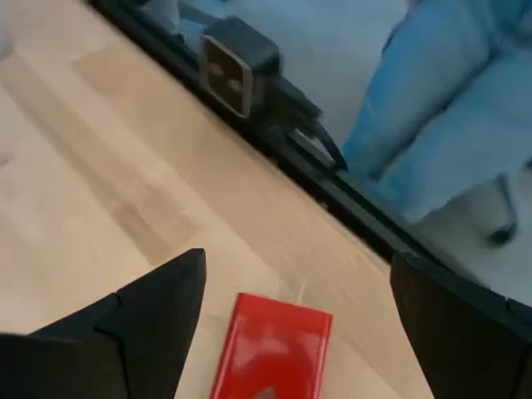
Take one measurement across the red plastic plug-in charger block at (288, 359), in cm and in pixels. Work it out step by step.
Actual size ≈ 4.4 cm
Opposite edges: (226, 345), (323, 367)
Size in the image = √((323 − 226)² + (367 − 345)²) = 99 px
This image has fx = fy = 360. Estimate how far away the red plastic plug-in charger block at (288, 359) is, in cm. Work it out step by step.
Depth = focal length × actual size / size in the image = 360 × 4.4 / 99 = 16.0 cm
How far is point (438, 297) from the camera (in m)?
0.081
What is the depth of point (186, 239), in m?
0.210
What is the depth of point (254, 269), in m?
0.202
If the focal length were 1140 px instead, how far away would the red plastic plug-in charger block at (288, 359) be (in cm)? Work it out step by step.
Depth = focal length × actual size / size in the image = 1140 × 4.4 / 99 = 50.7 cm
